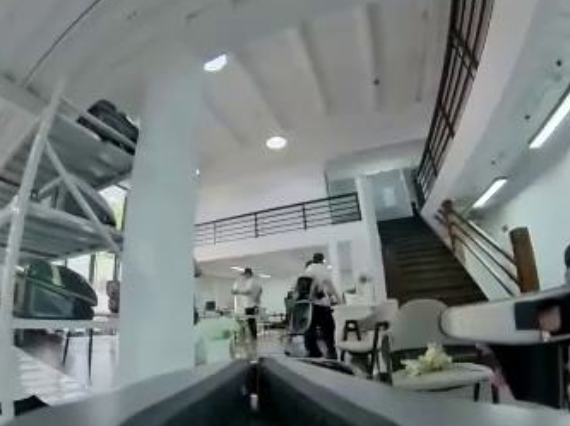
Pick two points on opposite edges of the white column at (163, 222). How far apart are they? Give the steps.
Actual span ≈ 29.9 cm
Endpoints: (126, 221), (193, 223)
Span in pixels = √((193 - 126)² + (223 - 221)²) = 67 px
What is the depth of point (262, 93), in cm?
605.0
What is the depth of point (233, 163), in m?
8.04
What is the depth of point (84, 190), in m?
1.09
